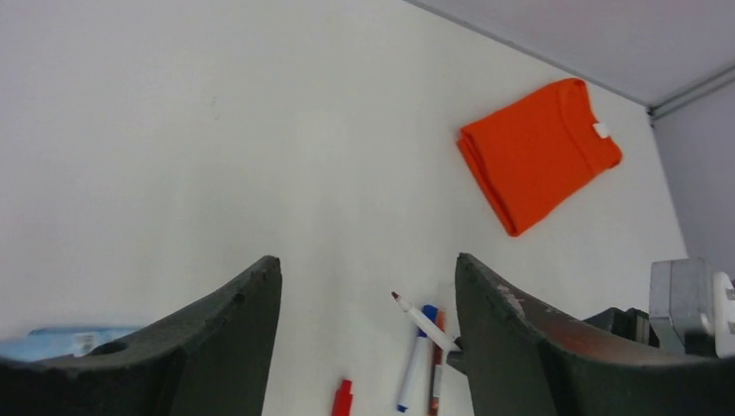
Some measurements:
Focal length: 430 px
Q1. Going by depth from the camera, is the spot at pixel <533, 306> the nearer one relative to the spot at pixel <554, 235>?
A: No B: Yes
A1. B

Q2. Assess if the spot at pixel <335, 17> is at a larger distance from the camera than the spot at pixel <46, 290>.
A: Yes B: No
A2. A

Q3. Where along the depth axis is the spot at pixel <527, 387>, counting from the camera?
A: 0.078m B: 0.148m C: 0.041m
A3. A

